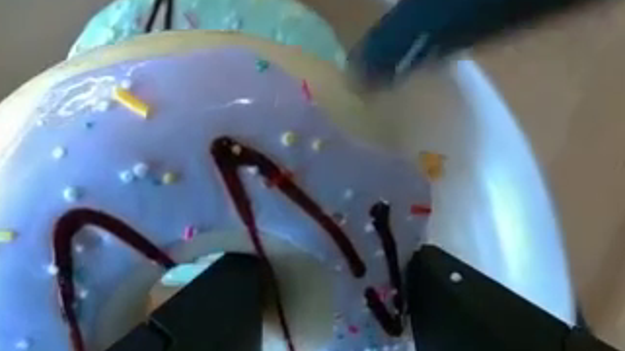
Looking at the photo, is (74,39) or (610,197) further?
(610,197)

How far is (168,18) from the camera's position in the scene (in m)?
0.160

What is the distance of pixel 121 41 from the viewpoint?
0.299 feet

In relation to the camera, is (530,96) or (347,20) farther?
(530,96)

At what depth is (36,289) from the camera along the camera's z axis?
88mm

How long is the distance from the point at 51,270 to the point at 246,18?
0.097m

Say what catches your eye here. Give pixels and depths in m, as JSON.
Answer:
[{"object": "donut", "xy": [168, 219], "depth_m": 0.089}]

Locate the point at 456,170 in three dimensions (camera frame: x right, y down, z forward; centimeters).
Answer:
(4.4, -0.2, 19.3)

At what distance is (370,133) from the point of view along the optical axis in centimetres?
9.6

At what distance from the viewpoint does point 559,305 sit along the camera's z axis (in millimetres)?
176

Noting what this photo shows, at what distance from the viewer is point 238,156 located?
88mm

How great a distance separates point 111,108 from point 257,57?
2.1 centimetres

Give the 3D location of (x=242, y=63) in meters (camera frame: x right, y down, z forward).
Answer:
(-0.010, -0.016, 0.088)

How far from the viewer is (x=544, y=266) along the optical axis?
180 mm

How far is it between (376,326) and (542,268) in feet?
0.306

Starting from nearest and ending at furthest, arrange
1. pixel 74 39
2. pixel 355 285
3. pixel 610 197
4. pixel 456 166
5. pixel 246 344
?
1. pixel 246 344
2. pixel 355 285
3. pixel 74 39
4. pixel 456 166
5. pixel 610 197

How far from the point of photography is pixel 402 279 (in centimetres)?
10.4
